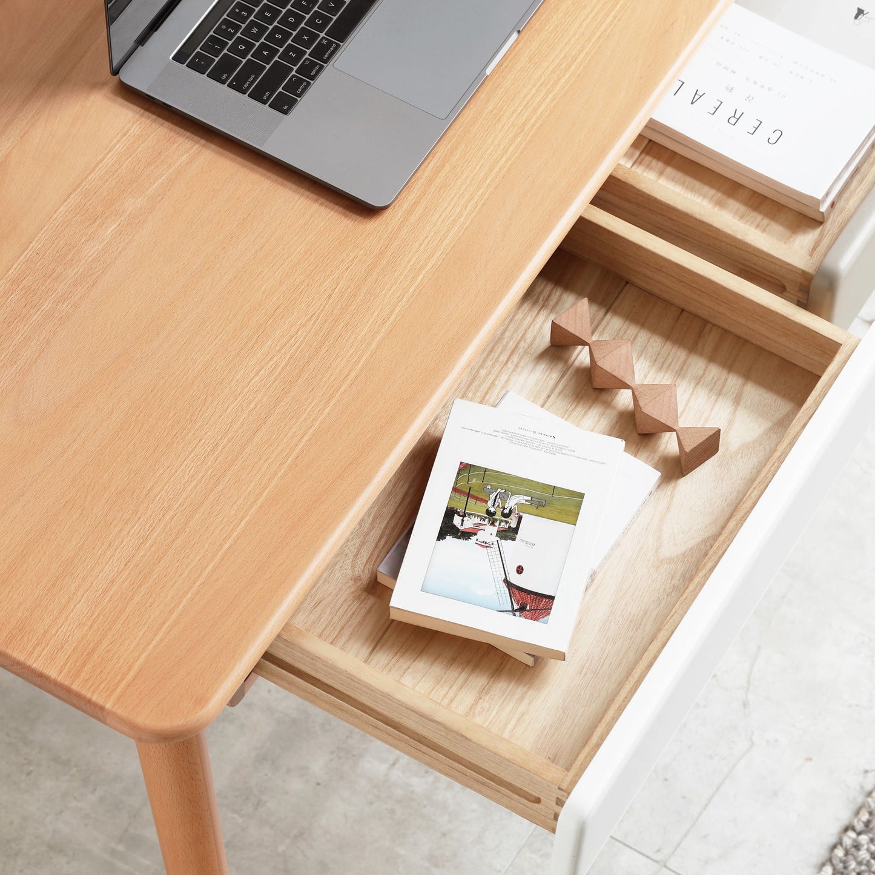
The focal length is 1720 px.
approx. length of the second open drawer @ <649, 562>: 0.51 m
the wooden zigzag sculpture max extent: 0.19 m
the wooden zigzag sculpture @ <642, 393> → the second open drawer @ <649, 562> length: 0.16 m
